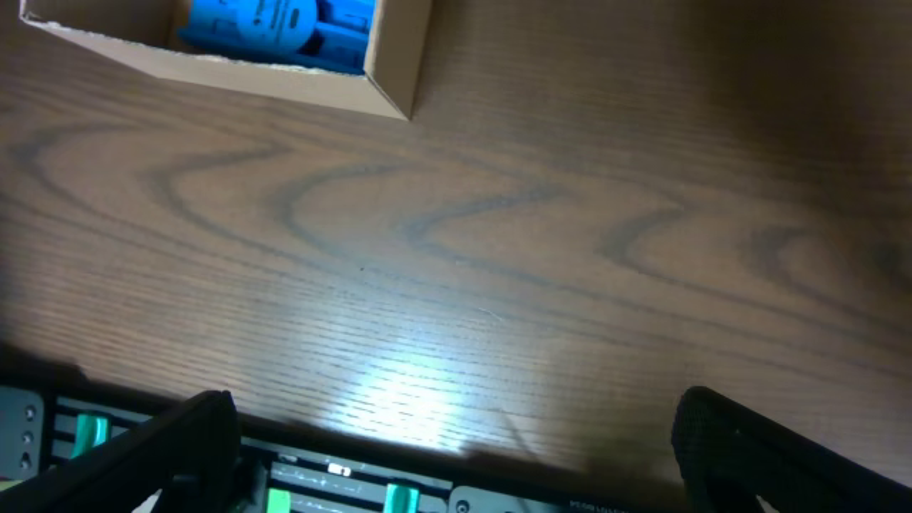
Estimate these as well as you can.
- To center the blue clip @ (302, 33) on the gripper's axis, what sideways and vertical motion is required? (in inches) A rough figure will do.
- Left by 4 in / up by 3 in
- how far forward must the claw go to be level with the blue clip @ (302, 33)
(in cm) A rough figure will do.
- Around 25 cm
